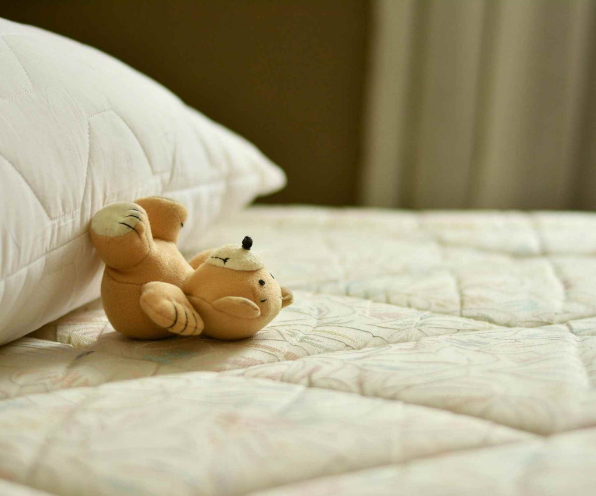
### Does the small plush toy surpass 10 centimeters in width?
no

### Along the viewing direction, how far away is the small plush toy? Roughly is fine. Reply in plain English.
It's 57 centimeters away.

